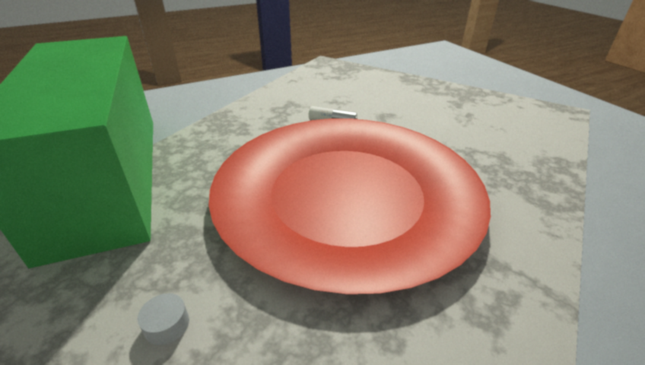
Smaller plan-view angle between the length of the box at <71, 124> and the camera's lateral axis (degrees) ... 70 deg
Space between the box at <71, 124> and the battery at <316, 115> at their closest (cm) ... 16cm
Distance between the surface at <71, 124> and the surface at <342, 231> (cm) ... 17cm
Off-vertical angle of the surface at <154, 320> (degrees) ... 90 deg
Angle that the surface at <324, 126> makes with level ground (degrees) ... 10 deg
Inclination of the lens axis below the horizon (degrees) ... 37 deg
